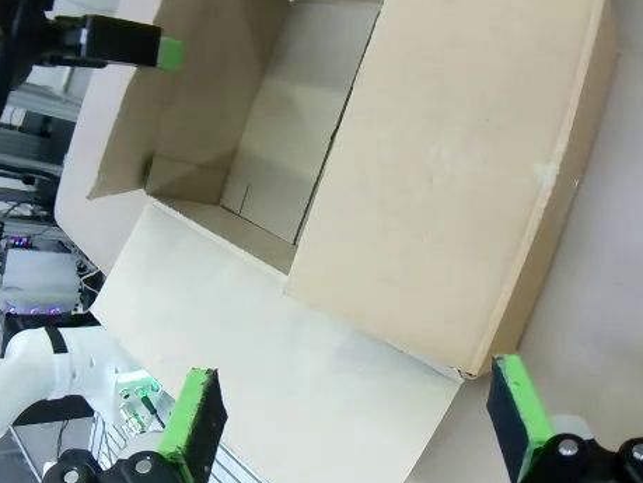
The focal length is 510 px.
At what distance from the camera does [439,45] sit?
26.6cm

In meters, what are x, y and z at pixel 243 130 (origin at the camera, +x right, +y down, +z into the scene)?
(-0.086, -0.121, 0.540)

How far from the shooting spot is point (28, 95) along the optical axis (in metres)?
1.703

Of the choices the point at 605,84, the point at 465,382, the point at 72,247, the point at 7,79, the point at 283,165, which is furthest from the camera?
the point at 72,247

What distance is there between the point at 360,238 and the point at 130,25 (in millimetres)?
195

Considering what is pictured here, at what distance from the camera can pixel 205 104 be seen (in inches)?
19.27

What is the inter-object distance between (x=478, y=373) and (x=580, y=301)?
12.0cm

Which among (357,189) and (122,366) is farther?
(122,366)

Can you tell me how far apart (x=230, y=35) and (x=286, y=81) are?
7.7 centimetres

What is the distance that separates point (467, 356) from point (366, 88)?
6.35 inches

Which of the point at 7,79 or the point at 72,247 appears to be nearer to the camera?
the point at 7,79

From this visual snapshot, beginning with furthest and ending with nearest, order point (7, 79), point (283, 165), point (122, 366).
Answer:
point (122, 366), point (283, 165), point (7, 79)

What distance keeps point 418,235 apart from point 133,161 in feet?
0.964

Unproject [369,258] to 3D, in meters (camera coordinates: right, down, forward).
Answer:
(0.027, 0.009, 0.283)

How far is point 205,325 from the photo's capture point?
15.25 inches

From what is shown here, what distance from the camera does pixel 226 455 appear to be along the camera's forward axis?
71.9 cm

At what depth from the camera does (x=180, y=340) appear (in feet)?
1.297

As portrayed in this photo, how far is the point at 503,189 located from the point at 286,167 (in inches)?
10.93

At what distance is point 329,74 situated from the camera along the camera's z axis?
1.568ft

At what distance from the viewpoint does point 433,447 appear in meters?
0.387

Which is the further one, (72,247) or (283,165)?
(72,247)

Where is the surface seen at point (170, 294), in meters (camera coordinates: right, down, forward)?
(-0.129, 0.046, 0.418)

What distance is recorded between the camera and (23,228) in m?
1.919
